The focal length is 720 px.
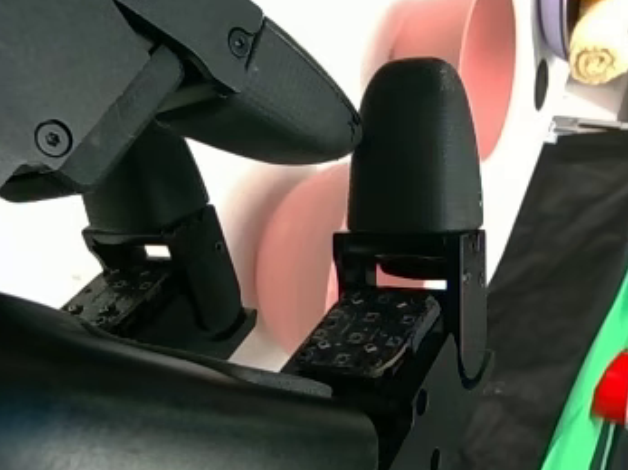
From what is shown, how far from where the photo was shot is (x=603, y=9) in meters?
0.711

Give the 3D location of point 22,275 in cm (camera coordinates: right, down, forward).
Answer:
(-9.2, 1.3, 23.8)

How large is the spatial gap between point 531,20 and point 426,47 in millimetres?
324

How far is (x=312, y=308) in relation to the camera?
0.330 m

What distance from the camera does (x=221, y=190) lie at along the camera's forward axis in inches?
12.93

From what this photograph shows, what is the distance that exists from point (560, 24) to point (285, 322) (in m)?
0.491

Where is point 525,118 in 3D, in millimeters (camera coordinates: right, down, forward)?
(223, -123, 736)

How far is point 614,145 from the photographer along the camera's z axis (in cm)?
105.3

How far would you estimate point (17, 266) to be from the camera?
236 millimetres

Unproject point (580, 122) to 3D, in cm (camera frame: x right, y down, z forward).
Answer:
(42.0, -18.0, 109.5)

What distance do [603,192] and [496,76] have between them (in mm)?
600

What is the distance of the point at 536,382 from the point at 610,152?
398mm

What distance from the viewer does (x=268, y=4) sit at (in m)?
0.338

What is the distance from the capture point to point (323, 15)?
382 millimetres

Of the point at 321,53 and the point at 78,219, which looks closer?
the point at 78,219

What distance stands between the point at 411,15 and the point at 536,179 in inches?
26.28

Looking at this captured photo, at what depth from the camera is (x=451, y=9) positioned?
1.337 ft

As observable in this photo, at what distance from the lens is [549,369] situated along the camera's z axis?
0.875 meters

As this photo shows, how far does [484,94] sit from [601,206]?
0.588 m
